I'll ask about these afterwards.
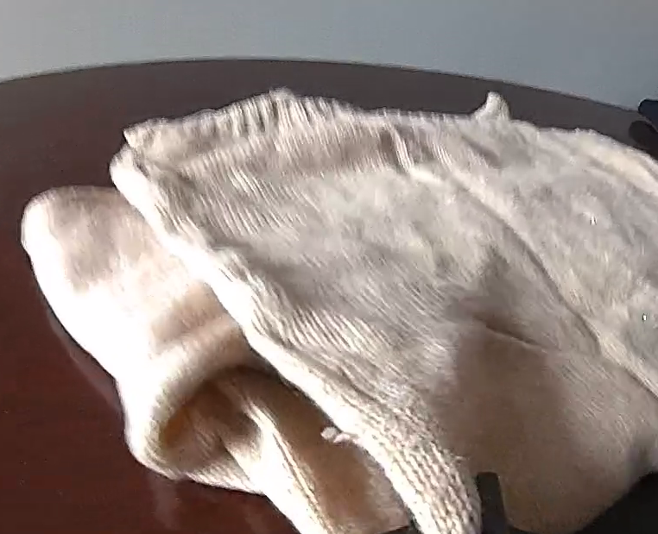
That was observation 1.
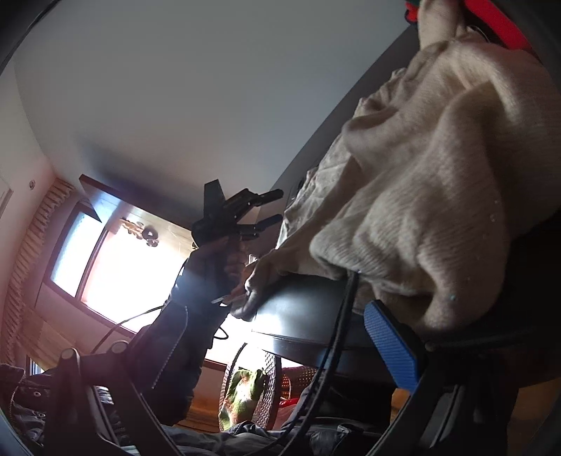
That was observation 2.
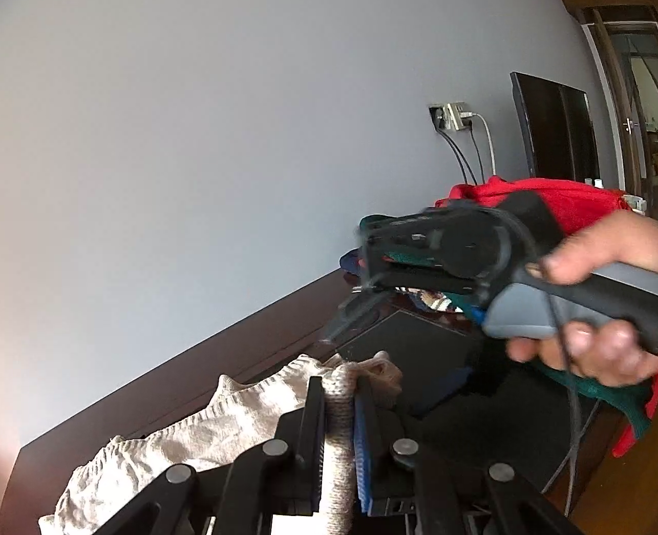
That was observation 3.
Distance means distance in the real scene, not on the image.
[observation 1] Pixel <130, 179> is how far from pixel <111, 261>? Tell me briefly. The distance from pixel <111, 261> to pixel <130, 179> is 4.4cm.
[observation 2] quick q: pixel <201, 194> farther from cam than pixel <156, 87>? yes
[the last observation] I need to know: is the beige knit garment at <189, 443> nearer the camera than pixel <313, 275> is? yes
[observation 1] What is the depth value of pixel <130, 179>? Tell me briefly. Pixel <130, 179> is at a depth of 22.9cm.
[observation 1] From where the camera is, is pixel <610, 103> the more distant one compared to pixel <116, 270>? yes
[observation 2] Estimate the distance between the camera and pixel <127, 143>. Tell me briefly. The camera depth at pixel <127, 143> is 90.3cm.
